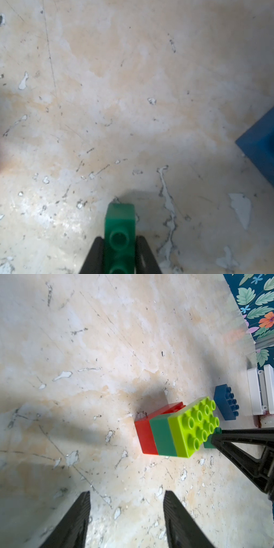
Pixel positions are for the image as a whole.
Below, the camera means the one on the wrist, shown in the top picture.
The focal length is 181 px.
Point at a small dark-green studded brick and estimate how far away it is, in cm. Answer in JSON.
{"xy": [120, 223], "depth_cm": 8.4}
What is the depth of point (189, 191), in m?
0.103
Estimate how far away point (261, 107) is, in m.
0.099
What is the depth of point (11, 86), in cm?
11.1
